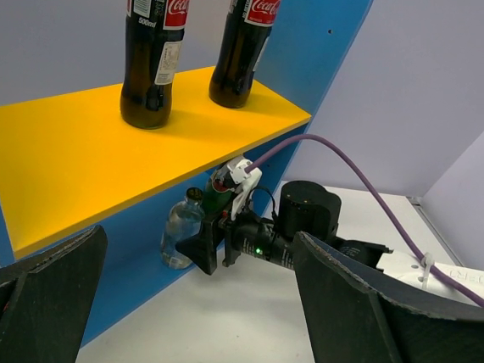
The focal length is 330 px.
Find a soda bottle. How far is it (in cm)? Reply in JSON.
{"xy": [253, 9], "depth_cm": 41.6}
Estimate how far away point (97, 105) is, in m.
0.427
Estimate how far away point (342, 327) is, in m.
0.094
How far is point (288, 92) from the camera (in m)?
0.586
